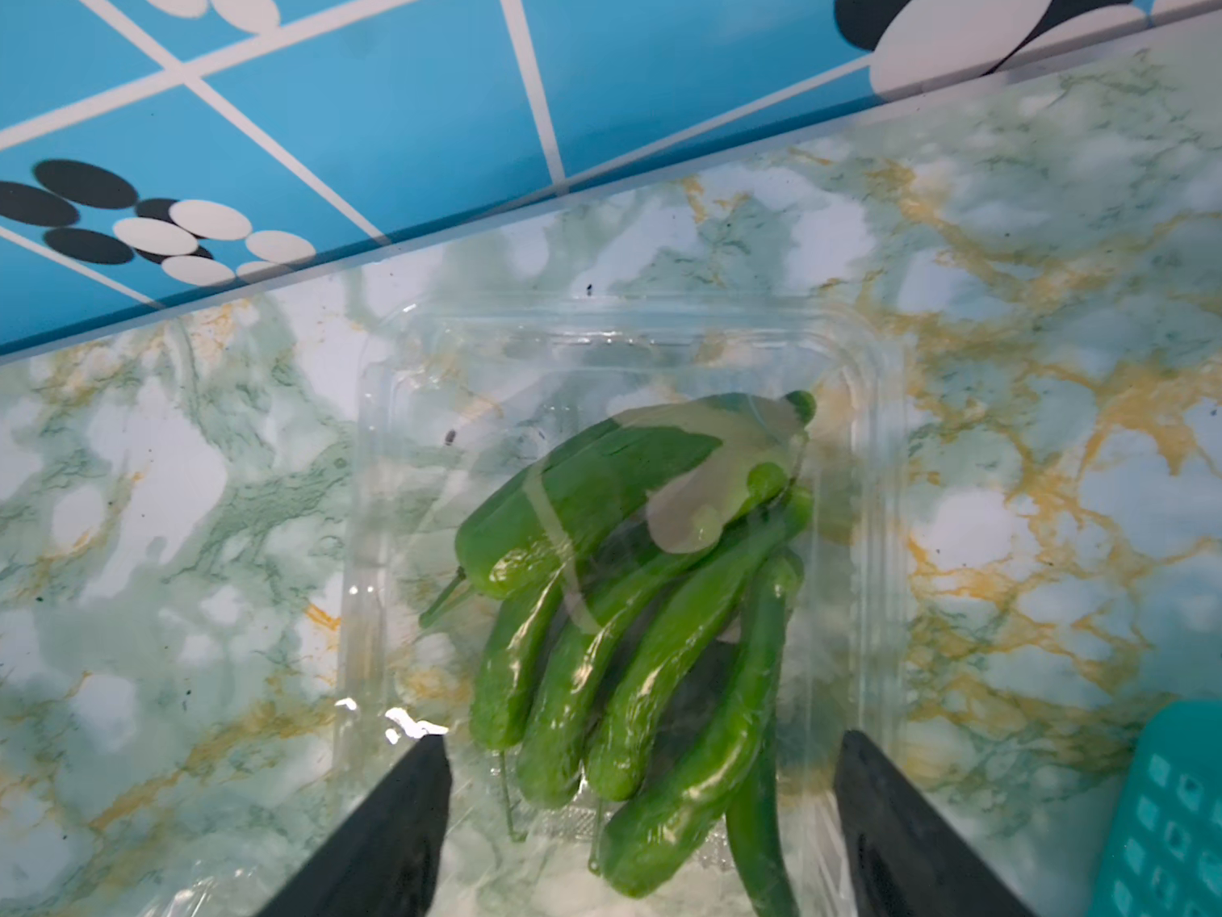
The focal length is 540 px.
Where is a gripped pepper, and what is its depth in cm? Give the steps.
Location: (503, 688)
Edge pixels: (487, 749), (535, 584)
Size in the image = √((535 − 487)² + (749 − 584)²) = 172 px
Actual size ≈ 4.8 cm
Distance from the camera = focal length × actual size / size in the image = 540 × 4.8 / 172 = 15.1 cm
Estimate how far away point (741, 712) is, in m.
0.139
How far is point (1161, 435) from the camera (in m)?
0.159
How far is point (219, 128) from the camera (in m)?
0.184
